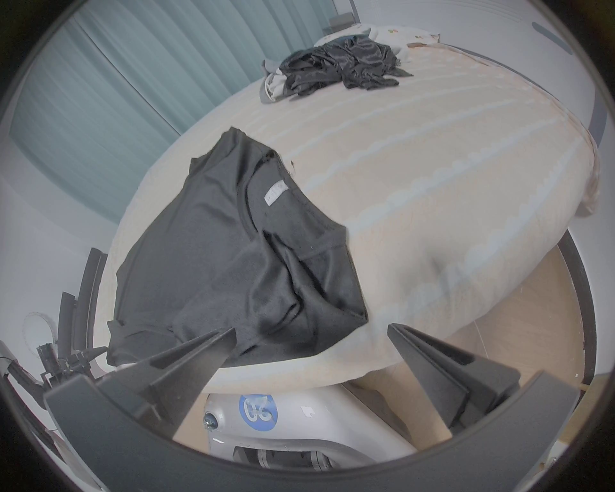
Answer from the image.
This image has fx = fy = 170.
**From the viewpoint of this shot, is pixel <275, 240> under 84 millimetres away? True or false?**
false

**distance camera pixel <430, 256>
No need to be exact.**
about 11 centimetres

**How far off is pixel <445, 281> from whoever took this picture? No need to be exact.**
about 10 centimetres

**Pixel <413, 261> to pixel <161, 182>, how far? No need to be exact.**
about 81 centimetres

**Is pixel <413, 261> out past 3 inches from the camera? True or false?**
true

